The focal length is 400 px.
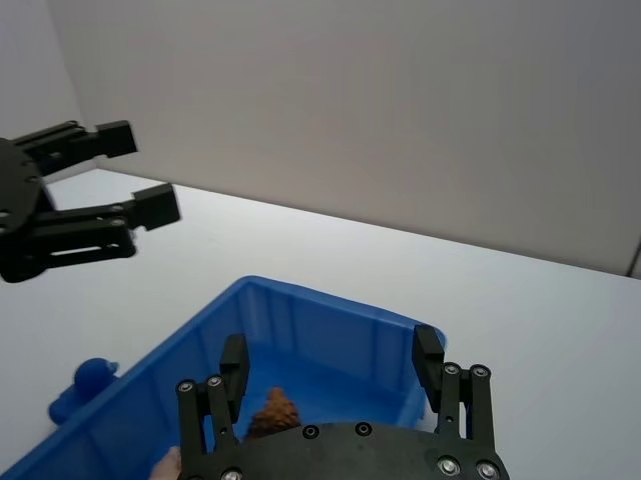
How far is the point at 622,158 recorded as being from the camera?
408 millimetres

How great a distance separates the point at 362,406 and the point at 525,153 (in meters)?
0.339

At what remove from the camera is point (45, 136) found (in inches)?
8.35

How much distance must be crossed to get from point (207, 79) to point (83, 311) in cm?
39.0

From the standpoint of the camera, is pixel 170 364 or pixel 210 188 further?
pixel 210 188

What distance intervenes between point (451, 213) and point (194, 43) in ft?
1.506

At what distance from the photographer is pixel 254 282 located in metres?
0.340

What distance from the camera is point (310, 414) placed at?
303 mm

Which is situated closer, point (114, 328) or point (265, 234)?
point (114, 328)

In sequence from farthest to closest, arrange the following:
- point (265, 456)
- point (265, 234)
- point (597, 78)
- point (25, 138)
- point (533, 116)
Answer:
point (265, 234) → point (533, 116) → point (597, 78) → point (25, 138) → point (265, 456)

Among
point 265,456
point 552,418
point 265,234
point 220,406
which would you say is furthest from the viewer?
point 265,234

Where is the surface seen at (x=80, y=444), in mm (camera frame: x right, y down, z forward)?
(-135, 116, 222)

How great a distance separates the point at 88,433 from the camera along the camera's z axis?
22.6cm

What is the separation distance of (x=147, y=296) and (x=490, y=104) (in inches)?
17.69

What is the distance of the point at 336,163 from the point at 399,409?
0.366m

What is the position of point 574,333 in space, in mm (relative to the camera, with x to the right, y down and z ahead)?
(244, 89, 373)

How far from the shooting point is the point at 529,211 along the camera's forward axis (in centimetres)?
47.6

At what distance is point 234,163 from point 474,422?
0.608m

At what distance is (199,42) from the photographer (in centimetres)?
59.4

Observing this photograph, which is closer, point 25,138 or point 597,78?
point 25,138

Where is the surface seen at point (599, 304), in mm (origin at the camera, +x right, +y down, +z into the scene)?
(293, 67, 408)

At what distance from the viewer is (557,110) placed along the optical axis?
41.7 centimetres

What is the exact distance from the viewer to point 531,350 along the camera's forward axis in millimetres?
358
